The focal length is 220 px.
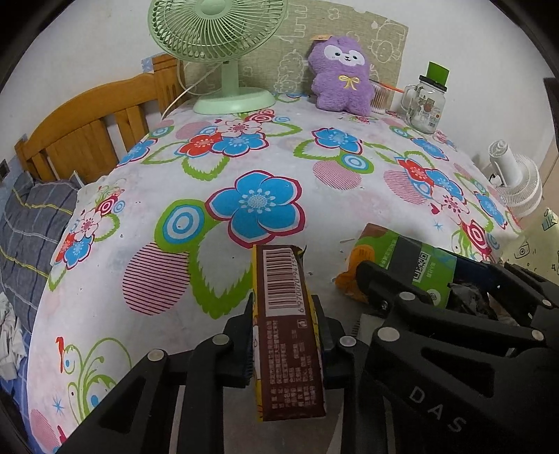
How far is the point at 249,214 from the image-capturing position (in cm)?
17.5

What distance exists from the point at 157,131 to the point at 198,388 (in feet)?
1.273

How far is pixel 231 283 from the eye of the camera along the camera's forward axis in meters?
0.137

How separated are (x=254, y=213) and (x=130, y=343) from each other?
13.9cm

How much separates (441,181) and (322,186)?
203mm

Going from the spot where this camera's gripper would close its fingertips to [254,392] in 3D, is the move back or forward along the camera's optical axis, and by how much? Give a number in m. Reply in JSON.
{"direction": "back", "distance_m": 0.034}

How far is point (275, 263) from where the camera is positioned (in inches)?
3.47

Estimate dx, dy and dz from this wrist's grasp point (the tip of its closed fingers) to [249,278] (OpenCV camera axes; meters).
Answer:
(-0.021, -0.012, 0.010)

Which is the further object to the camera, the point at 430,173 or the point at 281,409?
the point at 430,173

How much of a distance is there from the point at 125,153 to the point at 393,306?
77.6cm

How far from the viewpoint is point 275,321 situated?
0.073 m

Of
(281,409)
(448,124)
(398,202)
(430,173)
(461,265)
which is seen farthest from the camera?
(448,124)

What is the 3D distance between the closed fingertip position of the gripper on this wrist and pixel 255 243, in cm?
4.8

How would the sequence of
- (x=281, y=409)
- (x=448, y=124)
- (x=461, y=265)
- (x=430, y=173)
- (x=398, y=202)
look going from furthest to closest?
(x=448, y=124) > (x=430, y=173) > (x=398, y=202) > (x=461, y=265) > (x=281, y=409)

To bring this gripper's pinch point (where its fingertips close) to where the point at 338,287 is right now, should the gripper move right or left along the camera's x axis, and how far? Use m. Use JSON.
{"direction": "right", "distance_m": 0.037}

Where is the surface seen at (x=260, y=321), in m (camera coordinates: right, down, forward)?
(-0.008, 0.028, 0.073)

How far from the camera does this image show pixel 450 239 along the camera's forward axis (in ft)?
0.566

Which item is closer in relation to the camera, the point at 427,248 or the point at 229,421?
the point at 229,421

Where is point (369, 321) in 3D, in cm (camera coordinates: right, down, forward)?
(5.1, 4.5, 11.2)

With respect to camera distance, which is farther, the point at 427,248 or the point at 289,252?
the point at 427,248

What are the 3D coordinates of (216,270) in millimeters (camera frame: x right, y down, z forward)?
(-44, 18, 141)

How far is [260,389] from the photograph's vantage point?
0.058 metres

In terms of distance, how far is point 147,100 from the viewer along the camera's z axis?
38.7 cm

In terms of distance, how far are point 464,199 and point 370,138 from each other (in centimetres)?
17.8

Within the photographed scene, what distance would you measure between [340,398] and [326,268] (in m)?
0.088

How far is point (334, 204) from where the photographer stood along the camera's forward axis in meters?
0.189

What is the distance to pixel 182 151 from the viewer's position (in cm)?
24.1
